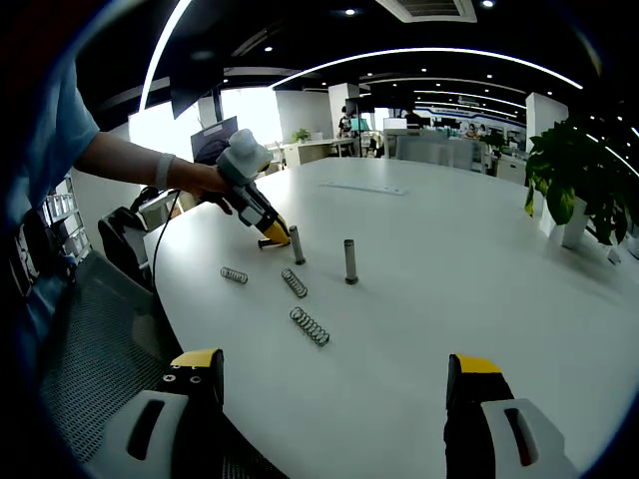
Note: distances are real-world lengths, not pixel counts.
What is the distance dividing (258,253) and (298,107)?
4.909m

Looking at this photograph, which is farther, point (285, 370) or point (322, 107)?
point (322, 107)

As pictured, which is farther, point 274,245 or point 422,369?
point 274,245

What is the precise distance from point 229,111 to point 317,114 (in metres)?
2.162

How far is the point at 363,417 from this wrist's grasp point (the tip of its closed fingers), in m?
0.071

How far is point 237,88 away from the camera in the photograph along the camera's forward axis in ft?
9.262

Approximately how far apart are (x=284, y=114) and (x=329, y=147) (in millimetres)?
1445

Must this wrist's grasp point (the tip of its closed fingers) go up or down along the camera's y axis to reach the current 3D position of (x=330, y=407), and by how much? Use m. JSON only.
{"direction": "down", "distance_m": 0.063}

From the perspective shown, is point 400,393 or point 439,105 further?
point 439,105

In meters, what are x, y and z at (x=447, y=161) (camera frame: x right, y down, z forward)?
(0.616, -0.477, 0.901)

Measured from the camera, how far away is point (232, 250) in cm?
37.3

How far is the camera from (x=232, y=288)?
0.278 metres

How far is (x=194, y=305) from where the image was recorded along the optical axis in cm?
25.2

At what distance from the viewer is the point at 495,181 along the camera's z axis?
661 millimetres

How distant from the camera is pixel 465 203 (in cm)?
45.8

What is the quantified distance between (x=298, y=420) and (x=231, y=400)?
0.213 ft

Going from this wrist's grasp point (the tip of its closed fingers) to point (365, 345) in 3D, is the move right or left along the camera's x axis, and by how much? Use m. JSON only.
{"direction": "right", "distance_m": 0.031}

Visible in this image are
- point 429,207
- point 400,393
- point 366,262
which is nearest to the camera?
point 400,393

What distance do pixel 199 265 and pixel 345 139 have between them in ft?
12.469

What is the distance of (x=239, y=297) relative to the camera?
261 millimetres

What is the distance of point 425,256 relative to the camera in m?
0.293

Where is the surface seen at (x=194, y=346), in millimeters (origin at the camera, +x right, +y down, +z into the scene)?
(-157, 109, 193)

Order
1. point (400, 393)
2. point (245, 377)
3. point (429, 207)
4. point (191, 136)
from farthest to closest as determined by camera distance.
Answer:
point (191, 136), point (429, 207), point (245, 377), point (400, 393)

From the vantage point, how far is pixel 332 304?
0.238 metres

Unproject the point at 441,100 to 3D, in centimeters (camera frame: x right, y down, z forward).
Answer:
(305.6, -414.7, 401.5)

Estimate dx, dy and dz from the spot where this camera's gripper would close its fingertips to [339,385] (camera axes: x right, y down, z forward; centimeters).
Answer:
(0.5, 5.1, 2.9)

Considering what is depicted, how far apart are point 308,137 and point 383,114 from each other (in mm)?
2012
